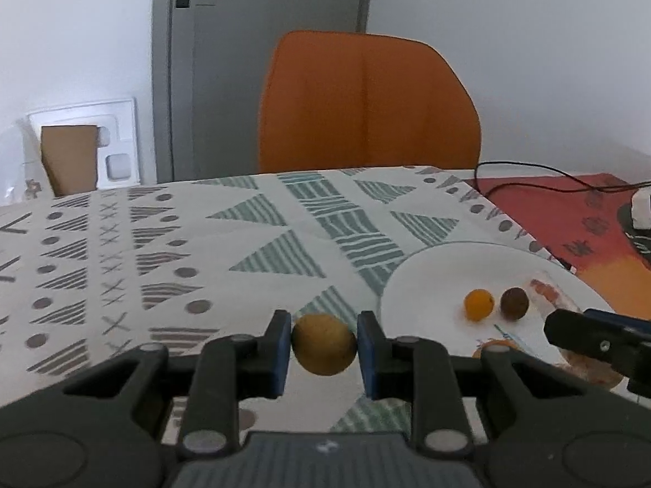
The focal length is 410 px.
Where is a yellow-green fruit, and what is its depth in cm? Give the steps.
Position in the image: (325, 347)
Edges: (324, 314), (324, 375)
Size in the image = 375 − 314 = 61 px
Actual size ≈ 2.1 cm
Distance = focal length × actual size ÷ size in the image = 410 × 2.1 ÷ 61 = 14.1 cm
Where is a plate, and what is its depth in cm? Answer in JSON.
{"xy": [424, 294], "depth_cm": 30.2}
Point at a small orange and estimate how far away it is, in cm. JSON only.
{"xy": [479, 302], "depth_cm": 29.9}
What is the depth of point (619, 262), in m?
0.430
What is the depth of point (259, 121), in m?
0.650
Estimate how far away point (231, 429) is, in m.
0.063
